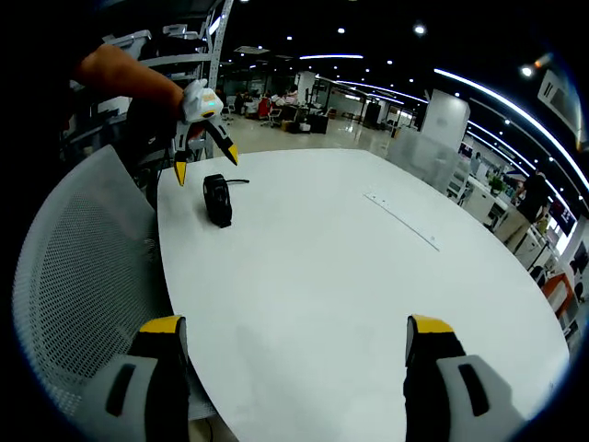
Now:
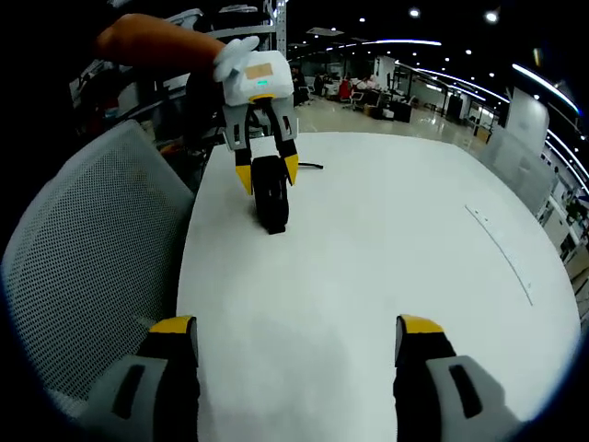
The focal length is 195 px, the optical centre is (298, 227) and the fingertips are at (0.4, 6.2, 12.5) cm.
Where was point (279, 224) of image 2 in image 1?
[227, 223]
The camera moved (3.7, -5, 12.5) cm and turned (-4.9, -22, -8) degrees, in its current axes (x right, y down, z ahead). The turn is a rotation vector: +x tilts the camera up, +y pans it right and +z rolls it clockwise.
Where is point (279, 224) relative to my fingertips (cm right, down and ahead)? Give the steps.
In image 1: (227, 223)
Lens distortion: too large to triangulate
Depth by eye ≈ 27.0 cm
Right of the camera = (x − centre x) × depth ÷ focal length = (279 − 298) × 27.0 ÷ 195 = -2.6 cm
Down from the camera = (y − centre y) × depth ÷ focal length = (224 − 227) × 27.0 ÷ 195 = -0.4 cm
From the fingertips = (right, down, depth) − fingertips = (-2.6, -0.4, 27.0) − (0.4, 6.2, 12.5) = (-3.0, -6.6, 14.5) cm
Would the fingertips close on that exact spot? no
